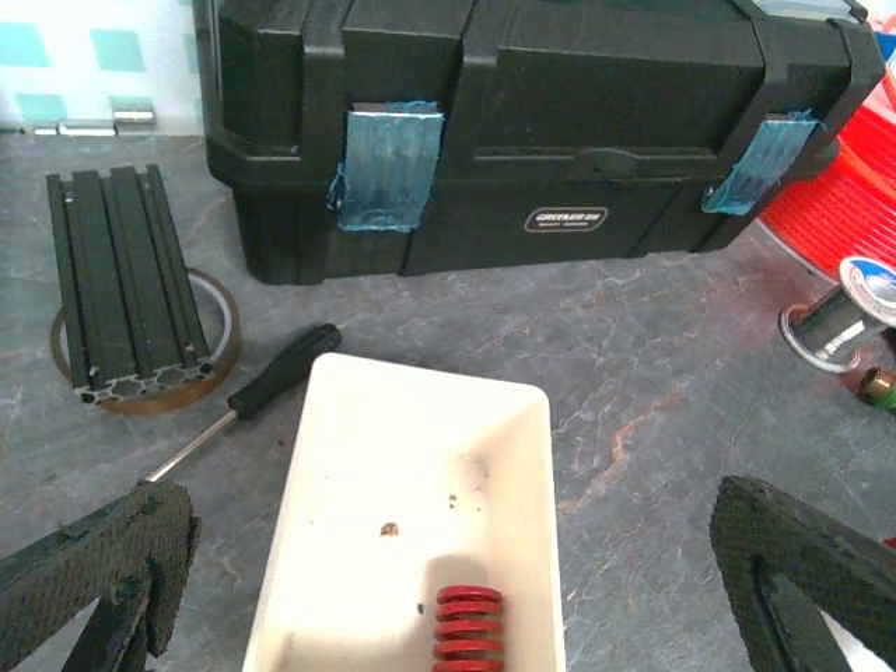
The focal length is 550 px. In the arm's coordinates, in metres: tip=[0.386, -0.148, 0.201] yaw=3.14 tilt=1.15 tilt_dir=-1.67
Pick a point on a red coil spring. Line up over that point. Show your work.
Red coil spring: at (468, 630)
Where the gripper would land: below the image
Gap right in the image ≈ 0.035 m
Gap up in the image ≈ 0.019 m
Image right, in the arm's axes = (cos(yaw), sin(yaw)) = (cos(3.14), sin(3.14)) = (-1.000, 0.002)
Image up, in the arm's axes = (-sin(yaw), cos(yaw)) = (-0.002, -1.000)
Move = gap right × image right + gap up × image up = 0.035 × (-1.000, 0.002) + 0.019 × (-0.002, -1.000) = (-0.035, -0.019) m
New position = tip + move = (0.386, -0.148) + (-0.035, -0.019) = (0.351, -0.167) m
Length of the move = √((-0.035)² + (-0.019)²) = 0.040 m
Lined up already (within 0.02 m)? 0.040 ≥ 0.02, so no
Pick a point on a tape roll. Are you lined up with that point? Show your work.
Tape roll: at (178, 398)
Where the gripper would land: below the image
Gap right in the image ≈ -0.118 m
Gap up in the image ≈ 0.127 m
Image right, in the arm's axes = (cos(yaw), sin(yaw)) = (cos(3.14), sin(3.14)) = (-1.000, 0.002)
Image up, in the arm's axes = (-sin(yaw), cos(yaw)) = (-0.002, -1.000)
Move = gap right × image right + gap up × image up = -0.118 × (-1.000, 0.002) + 0.127 × (-0.002, -1.000) = (0.118, -0.127) m
New position = tip + move = (0.386, -0.148) + (0.118, -0.127) = (0.504, -0.275) m
Length of the move = √(0.118² + (-0.127)²) = 0.173 m
Lined up (within 0.02 m)? 0.173 ≥ 0.02, so no
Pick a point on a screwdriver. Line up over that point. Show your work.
Screwdriver: at (287, 370)
Where the gripper would land: below the image
Gap right in the image ≈ -0.065 m
Gap up in the image ≈ 0.148 m
Image right, in the arm's axes = (cos(yaw), sin(yaw)) = (cos(3.14), sin(3.14)) = (-1.000, 0.002)
Image up, in the arm's axes = (-sin(yaw), cos(yaw)) = (-0.002, -1.000)
Move = gap right × image right + gap up × image up = -0.065 × (-1.000, 0.002) + 0.148 × (-0.002, -1.000) = (0.065, -0.148) m
New position = tip + move = (0.386, -0.148) + (0.065, -0.148) = (0.451, -0.296) m
Length of the move = √(0.065² + (-0.148)²) = 0.162 m
Lined up already (within 0.02 m)? 0.162 ≥ 0.02, so no
